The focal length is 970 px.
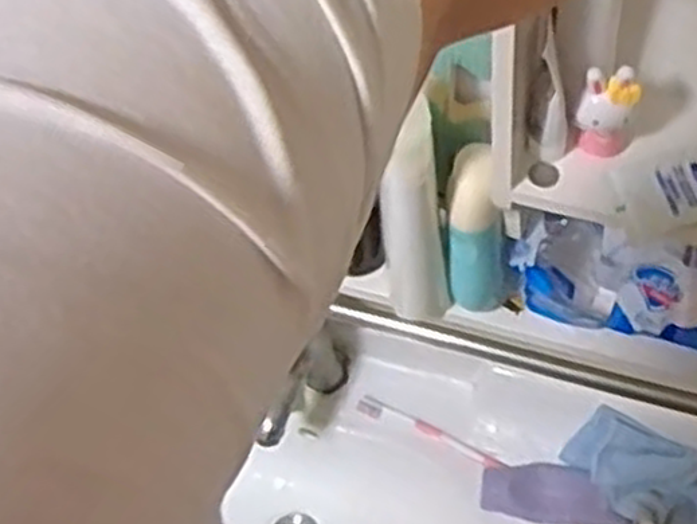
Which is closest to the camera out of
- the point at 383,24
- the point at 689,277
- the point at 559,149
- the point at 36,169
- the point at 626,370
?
the point at 36,169

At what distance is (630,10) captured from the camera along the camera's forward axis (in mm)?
566

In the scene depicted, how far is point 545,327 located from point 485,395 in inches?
12.63

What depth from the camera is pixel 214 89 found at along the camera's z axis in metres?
0.184

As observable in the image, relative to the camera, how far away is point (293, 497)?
1.191 meters

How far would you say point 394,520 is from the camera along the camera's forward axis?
109.8cm

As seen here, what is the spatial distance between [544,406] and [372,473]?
21.4 cm

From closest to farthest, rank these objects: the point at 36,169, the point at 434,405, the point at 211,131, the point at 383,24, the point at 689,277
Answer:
the point at 36,169
the point at 211,131
the point at 383,24
the point at 689,277
the point at 434,405

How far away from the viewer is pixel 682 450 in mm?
955

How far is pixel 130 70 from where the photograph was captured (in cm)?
17.9

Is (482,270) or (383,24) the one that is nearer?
(383,24)

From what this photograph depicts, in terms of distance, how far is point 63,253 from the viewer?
0.159 m

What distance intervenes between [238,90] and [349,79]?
2.9 cm

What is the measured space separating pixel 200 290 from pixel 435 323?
61.2cm

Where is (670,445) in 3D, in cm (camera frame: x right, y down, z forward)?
(32.8, 18.7, 95.6)

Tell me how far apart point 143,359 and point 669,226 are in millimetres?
453

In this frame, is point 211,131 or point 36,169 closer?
point 36,169

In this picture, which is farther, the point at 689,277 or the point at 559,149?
the point at 689,277

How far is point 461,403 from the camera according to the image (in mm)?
1068

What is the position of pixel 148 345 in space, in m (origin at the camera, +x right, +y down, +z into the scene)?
(-0.032, 0.014, 0.165)

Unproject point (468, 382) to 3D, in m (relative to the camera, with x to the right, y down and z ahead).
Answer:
(0.134, 0.133, 1.070)

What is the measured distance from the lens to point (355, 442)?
1.109m

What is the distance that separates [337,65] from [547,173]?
417mm
